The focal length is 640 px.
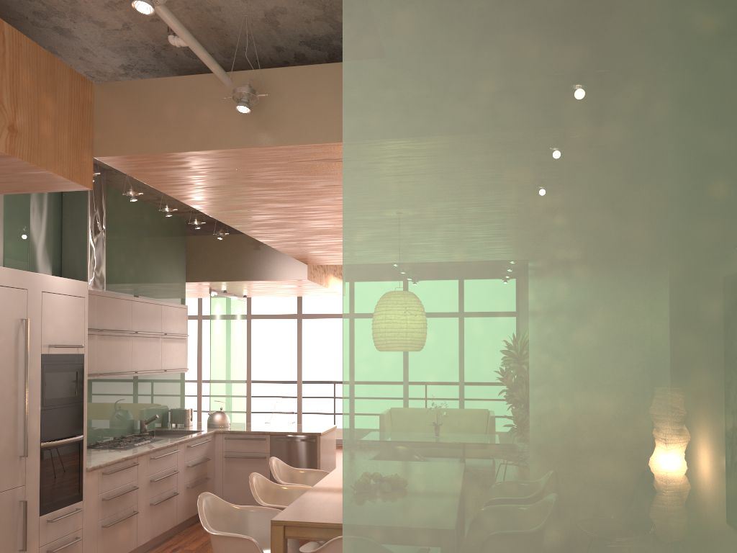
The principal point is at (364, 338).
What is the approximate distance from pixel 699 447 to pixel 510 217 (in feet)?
2.85

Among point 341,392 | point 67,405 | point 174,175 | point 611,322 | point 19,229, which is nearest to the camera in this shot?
point 611,322

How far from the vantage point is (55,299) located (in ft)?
14.4

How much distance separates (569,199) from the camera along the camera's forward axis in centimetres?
192

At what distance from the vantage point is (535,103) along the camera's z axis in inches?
76.8

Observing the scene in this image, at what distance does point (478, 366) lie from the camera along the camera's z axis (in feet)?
6.44

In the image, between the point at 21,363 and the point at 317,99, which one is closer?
the point at 317,99

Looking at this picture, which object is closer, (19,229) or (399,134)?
(399,134)

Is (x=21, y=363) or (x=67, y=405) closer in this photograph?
(x=21, y=363)

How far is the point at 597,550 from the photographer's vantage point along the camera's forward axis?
1888mm

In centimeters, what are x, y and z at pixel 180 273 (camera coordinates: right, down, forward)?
(-223, -78, 772)

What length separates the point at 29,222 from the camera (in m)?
5.14

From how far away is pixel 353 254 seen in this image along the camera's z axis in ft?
6.70

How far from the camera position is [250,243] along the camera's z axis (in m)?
7.72

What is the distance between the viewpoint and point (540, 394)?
1.93m

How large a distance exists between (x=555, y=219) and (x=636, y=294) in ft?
1.07

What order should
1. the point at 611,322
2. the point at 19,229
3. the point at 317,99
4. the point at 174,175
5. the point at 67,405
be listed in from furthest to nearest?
the point at 19,229, the point at 67,405, the point at 174,175, the point at 317,99, the point at 611,322

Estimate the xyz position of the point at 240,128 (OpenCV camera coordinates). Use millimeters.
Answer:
(-628, -1070, 3242)

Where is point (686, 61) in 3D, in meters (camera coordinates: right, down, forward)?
(0.95, -0.82, 1.87)

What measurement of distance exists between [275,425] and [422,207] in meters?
5.79

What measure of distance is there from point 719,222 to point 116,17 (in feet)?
9.39

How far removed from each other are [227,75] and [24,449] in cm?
264

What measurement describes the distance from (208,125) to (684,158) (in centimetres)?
231
